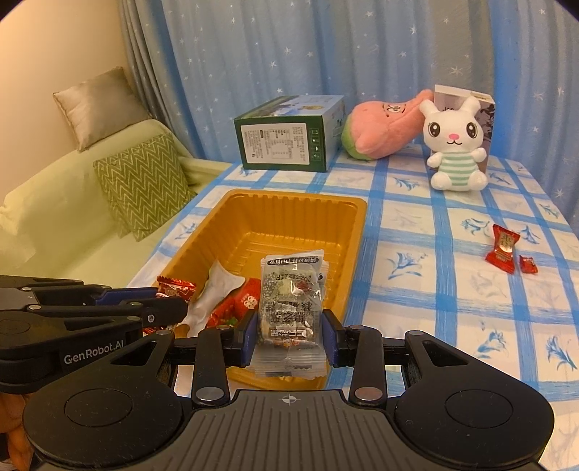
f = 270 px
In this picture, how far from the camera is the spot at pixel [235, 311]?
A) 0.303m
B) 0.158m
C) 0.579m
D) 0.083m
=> A) 0.303m
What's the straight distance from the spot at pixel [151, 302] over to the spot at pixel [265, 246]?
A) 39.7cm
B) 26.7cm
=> B) 26.7cm
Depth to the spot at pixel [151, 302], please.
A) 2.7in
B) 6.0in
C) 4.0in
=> B) 6.0in
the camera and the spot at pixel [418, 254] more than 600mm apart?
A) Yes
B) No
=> B) No
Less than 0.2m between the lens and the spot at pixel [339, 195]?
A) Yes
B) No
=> B) No
